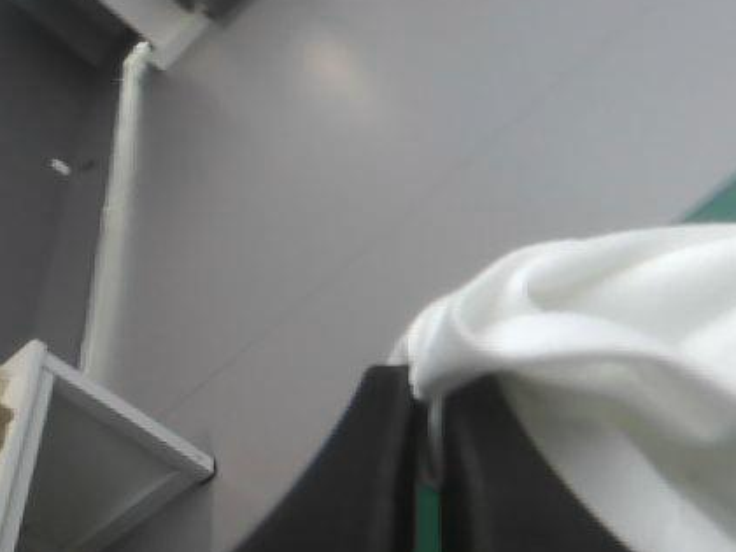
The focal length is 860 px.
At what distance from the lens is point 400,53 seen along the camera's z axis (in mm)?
3472

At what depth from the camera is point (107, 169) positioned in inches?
213.04

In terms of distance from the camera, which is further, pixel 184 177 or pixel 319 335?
pixel 184 177

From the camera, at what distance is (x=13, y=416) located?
217.2 cm

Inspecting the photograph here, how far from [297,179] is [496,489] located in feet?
11.283

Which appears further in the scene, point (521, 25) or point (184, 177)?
point (184, 177)

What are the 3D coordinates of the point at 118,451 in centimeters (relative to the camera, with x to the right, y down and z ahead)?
(-70.7, 49.4, 259.9)

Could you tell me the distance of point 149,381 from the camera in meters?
3.289

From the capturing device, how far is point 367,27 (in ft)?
12.947

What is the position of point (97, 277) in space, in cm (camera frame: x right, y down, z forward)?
(-131.7, 0.1, 437.1)

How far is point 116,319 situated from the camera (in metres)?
3.861

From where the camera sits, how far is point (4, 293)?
14.362ft

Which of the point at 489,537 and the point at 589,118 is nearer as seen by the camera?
the point at 489,537

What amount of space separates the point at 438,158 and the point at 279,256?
0.767 meters

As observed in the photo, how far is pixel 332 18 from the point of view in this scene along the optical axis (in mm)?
4367

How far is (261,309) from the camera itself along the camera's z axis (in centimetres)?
301.8

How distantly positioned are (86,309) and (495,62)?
7.575 ft

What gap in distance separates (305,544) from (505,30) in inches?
118.68

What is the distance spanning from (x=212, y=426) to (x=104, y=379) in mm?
950

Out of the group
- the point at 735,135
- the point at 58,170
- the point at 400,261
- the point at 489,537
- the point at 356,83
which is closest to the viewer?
the point at 489,537

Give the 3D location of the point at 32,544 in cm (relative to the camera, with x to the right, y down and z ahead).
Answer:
(-99.2, 79.0, 276.3)

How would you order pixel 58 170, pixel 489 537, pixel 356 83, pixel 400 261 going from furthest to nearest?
pixel 58 170, pixel 356 83, pixel 400 261, pixel 489 537

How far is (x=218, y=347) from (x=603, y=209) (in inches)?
61.61
